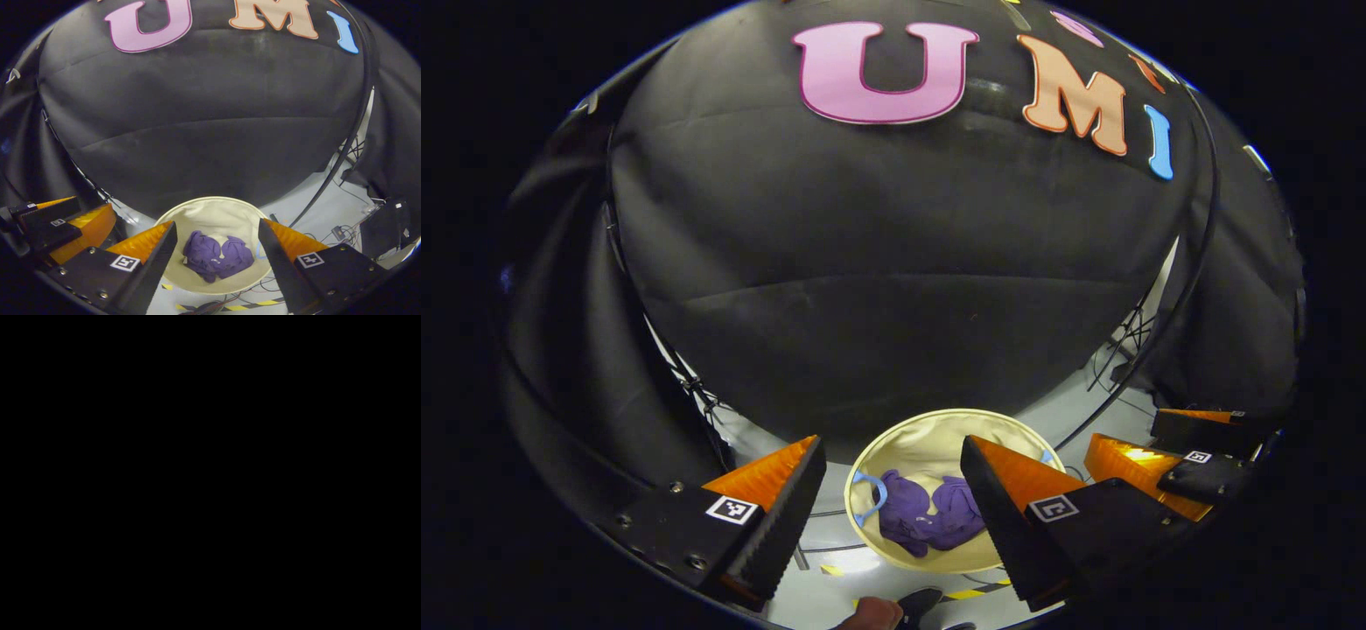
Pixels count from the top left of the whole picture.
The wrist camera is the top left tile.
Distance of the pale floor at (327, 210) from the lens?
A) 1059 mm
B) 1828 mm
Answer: A
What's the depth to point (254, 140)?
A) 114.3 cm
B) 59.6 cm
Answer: B
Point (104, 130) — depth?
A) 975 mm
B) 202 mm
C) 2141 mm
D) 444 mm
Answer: D
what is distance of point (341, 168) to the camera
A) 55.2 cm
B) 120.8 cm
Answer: B
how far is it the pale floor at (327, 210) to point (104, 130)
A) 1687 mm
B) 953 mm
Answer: A
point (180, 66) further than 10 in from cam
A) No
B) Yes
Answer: B
